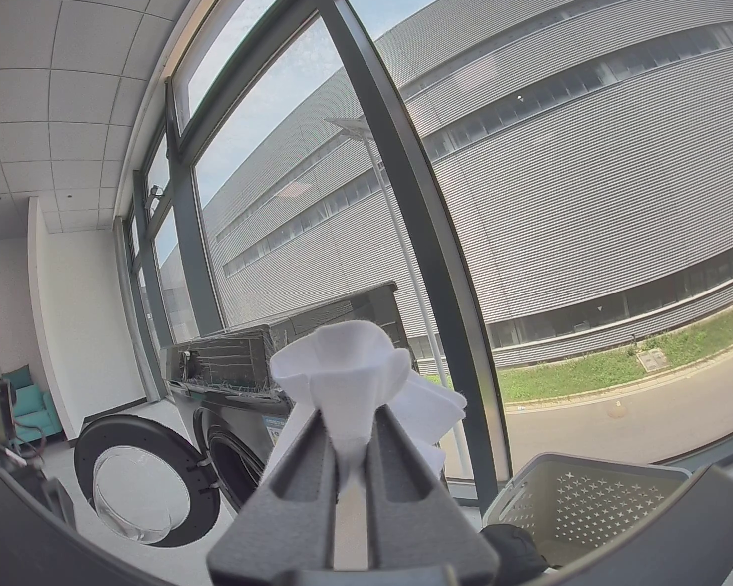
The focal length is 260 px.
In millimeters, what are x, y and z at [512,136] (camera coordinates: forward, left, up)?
(542, -381, 391)

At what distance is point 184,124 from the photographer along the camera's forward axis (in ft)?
4.640

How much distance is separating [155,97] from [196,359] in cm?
258.6

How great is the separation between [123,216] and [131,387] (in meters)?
2.607

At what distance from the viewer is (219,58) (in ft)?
3.665

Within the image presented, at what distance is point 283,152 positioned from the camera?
0.981 meters

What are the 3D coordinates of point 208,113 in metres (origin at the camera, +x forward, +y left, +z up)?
(1.179, 0.951, 1.073)

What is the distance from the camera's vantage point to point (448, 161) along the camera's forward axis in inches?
25.55

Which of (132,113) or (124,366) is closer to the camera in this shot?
(132,113)

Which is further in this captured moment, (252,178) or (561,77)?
(252,178)

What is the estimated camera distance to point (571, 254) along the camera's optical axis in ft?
1.705

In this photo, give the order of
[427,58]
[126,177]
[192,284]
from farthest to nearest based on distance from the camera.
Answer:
[126,177] → [192,284] → [427,58]

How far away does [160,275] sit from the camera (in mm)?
2376

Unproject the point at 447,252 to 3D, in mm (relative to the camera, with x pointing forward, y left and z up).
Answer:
(608, -196, 96)

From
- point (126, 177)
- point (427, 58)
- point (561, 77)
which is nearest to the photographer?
point (561, 77)

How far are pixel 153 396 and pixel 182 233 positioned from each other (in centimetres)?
313.0

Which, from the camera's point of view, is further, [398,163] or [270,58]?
[270,58]

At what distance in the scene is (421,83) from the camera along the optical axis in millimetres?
625

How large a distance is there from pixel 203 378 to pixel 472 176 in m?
0.785

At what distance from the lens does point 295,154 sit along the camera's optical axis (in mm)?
943

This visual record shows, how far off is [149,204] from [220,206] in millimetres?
1637

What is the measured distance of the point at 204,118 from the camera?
121.1cm

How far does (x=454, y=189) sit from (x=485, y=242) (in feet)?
0.555
